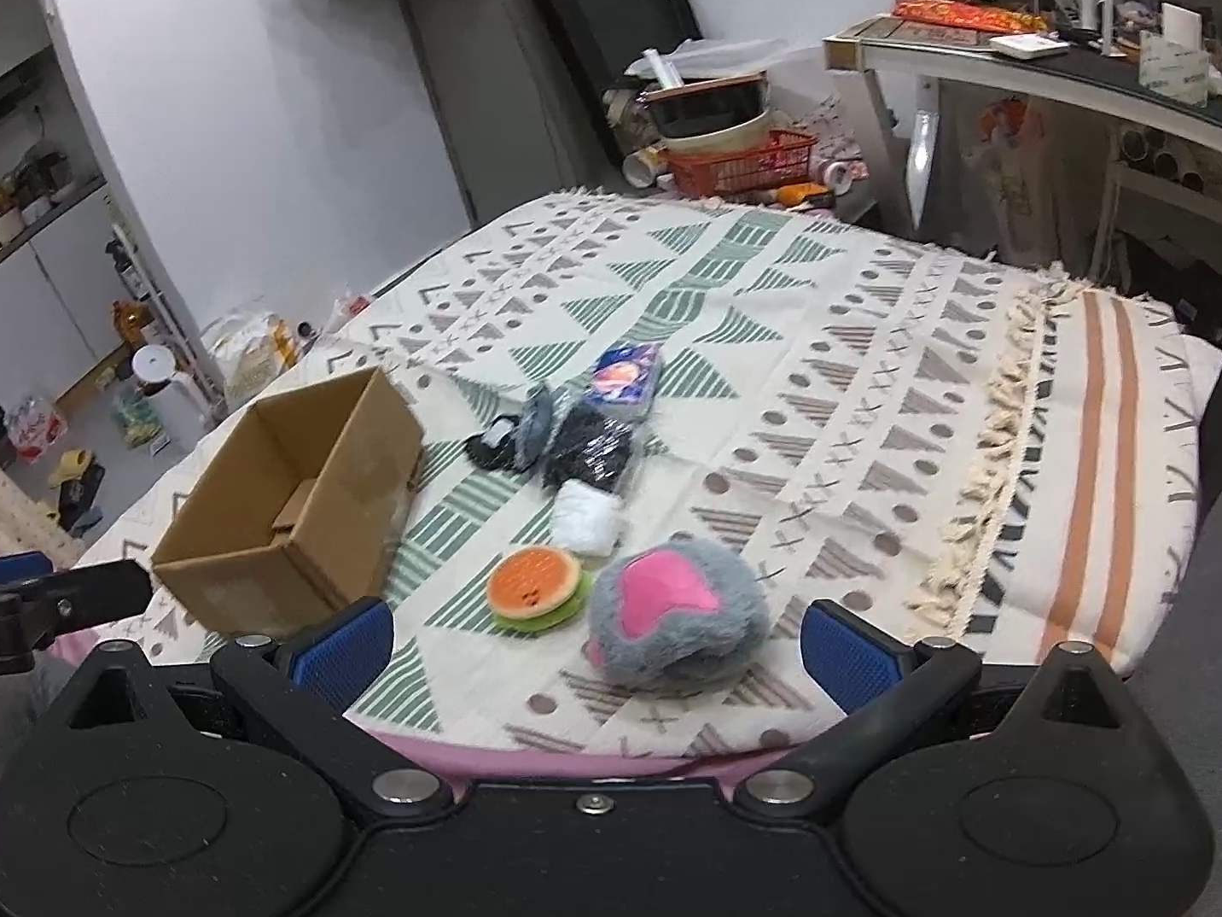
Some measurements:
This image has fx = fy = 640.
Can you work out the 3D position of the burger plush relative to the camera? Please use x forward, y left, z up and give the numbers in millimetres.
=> (367, 35, -83)
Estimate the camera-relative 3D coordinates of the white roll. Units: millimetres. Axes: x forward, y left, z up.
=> (399, 3, -43)
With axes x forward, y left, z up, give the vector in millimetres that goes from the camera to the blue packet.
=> (490, -22, 54)
